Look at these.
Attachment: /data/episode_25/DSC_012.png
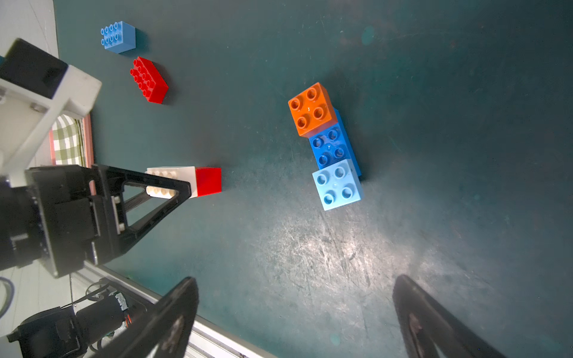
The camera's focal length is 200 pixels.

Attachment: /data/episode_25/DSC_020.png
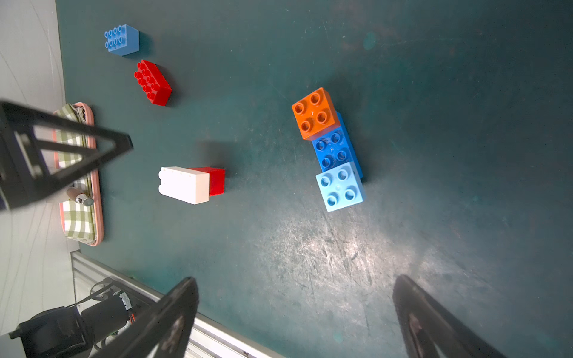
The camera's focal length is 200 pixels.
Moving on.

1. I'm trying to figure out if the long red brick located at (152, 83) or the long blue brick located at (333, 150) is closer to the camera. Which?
the long blue brick
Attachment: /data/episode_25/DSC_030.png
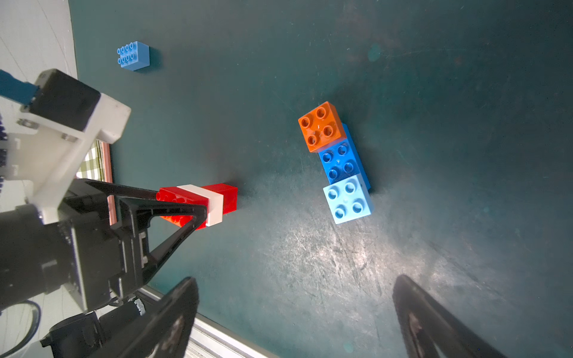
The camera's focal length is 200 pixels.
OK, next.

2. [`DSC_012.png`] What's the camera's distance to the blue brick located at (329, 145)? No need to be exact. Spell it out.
one hundred eighty-five millimetres
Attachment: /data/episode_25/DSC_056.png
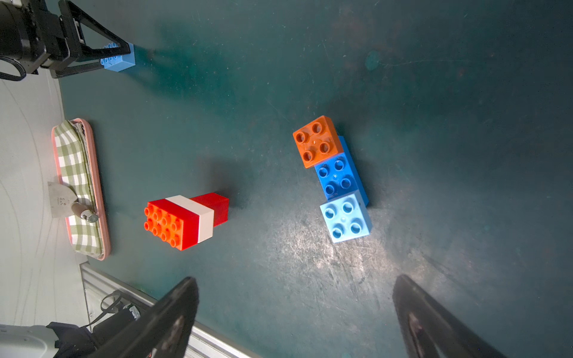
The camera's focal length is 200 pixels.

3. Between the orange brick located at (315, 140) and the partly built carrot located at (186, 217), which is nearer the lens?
the orange brick
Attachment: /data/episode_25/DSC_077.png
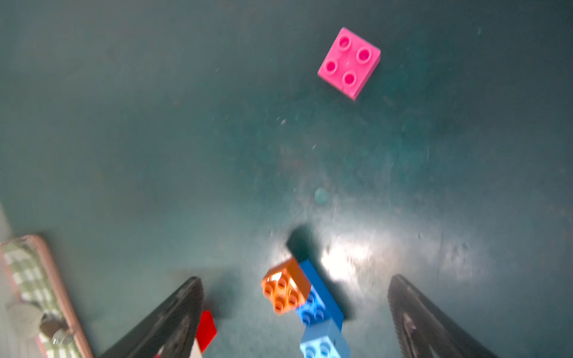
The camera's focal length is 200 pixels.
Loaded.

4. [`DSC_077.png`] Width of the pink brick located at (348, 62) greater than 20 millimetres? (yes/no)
yes
